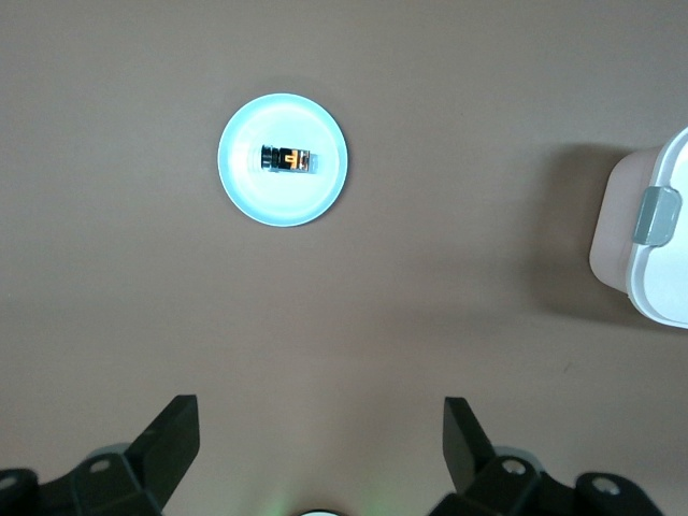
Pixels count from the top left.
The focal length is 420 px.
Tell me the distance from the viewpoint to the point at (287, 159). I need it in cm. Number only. 57.5
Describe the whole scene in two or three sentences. A plain greyish-beige surface fills most of the view, with a round, light blue dish holding a small black and orange cylinder that looks like a battery. A pale container with a grey clip on its lid is cut off by the right edge. Two black gripper fingers reach in from the bottom corners.
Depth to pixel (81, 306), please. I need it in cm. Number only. 65.2
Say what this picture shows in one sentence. A small battery-like cylinder sits on a round, pale blue dish on a plain greyish surface, with part of a lidded container at the right and black gripper fingers at the bottom.
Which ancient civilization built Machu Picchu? The Inca
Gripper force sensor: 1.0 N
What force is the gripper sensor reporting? The gripper force sensor reads 1.0 N.
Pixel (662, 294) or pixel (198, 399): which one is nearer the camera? pixel (662, 294)
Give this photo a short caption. Small battery on a blue dish
